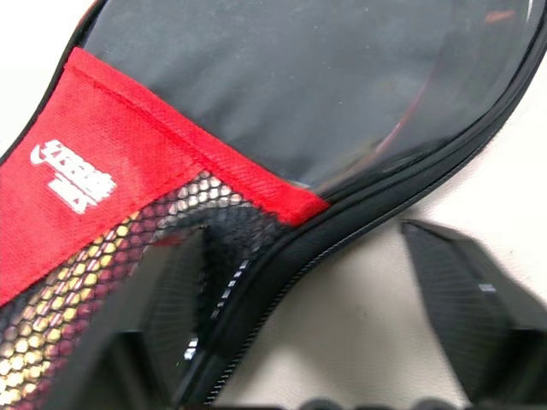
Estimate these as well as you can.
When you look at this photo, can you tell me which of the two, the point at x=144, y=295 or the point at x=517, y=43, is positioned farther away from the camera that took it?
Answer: point at x=517, y=43
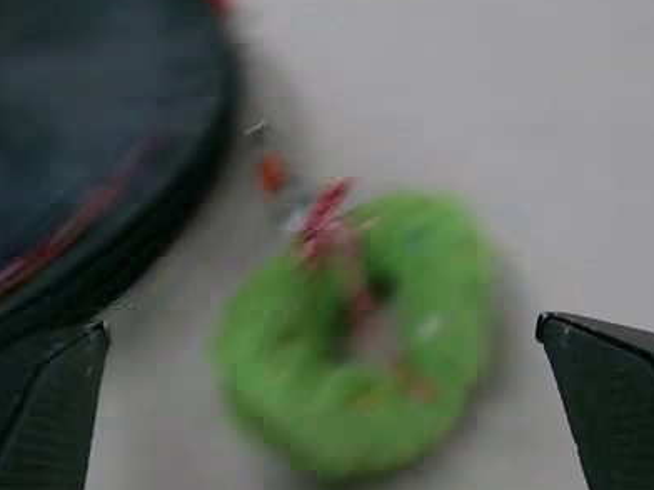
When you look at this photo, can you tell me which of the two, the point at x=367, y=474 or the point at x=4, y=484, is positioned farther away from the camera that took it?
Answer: point at x=367, y=474
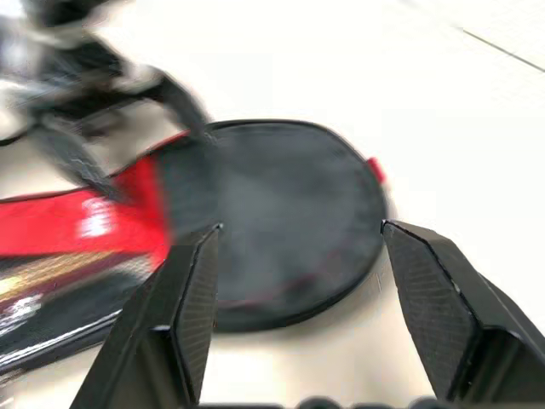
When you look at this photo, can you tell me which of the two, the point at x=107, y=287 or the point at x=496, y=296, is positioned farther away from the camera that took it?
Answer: point at x=107, y=287
